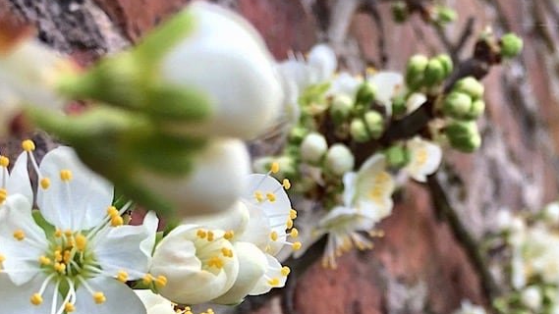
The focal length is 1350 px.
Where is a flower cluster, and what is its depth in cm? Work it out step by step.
Pixel: (364, 130)
Opposite edges: (294, 192), (512, 35)
Span in the image = √((512 − 294)² + (192 − 35)²) = 269 px
Real span ≈ 8.0 cm
Distance = focal length × real span ÷ span in the image = 1350 × 8.0 ÷ 269 = 40.1 cm
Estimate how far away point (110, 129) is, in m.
0.204
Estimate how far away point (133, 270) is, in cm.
26.7
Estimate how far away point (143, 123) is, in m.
0.206
